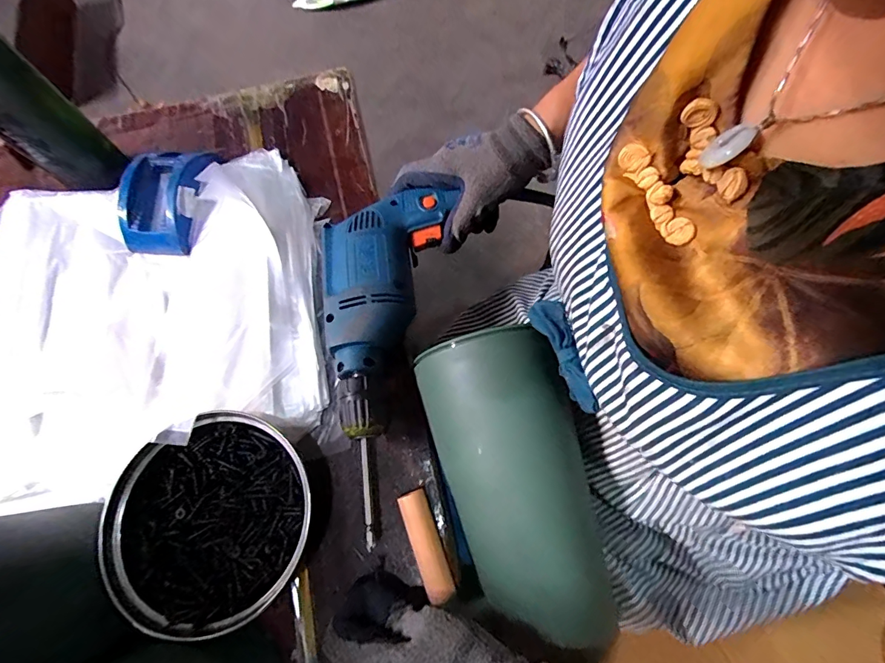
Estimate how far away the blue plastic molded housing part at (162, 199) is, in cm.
44.8
